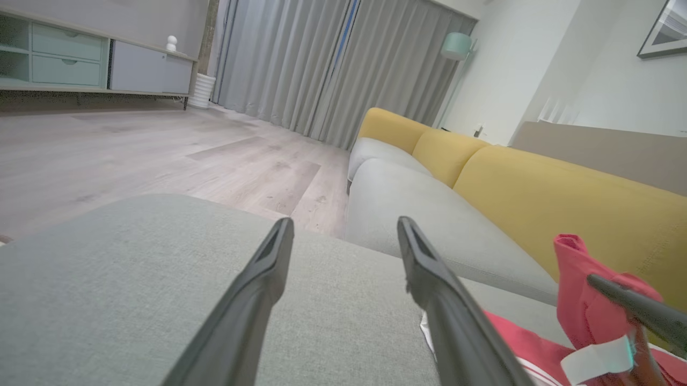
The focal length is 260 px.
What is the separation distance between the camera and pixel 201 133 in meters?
2.045

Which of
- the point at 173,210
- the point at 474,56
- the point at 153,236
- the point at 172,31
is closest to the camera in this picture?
the point at 153,236

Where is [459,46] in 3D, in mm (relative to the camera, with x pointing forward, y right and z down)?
(2741, 1240, -1685)

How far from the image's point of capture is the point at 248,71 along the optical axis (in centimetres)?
342.0

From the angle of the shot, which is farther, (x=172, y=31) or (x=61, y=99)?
(x=172, y=31)

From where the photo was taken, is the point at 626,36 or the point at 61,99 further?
the point at 61,99

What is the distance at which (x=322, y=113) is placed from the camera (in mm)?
3564

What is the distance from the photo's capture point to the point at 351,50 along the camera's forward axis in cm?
330.2

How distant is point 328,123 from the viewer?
360.3cm

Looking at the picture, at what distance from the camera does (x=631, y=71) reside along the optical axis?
1.307m

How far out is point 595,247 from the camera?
68.9cm

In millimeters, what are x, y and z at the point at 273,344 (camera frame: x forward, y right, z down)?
(216, -58, 117)

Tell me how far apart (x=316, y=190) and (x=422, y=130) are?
151.5cm

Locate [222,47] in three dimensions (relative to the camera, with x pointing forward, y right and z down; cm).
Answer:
(333.4, -156.6, -204.3)

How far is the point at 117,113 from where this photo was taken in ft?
5.896

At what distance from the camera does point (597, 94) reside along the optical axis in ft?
4.888

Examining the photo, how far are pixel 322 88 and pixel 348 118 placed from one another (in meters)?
0.509

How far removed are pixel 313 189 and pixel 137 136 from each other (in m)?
1.107

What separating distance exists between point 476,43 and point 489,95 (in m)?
1.169

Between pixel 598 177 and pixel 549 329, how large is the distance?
2.323ft

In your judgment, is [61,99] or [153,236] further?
[61,99]

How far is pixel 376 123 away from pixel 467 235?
7.326 ft

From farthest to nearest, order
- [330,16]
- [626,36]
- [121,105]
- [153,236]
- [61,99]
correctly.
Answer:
[330,16] → [121,105] → [61,99] → [626,36] → [153,236]
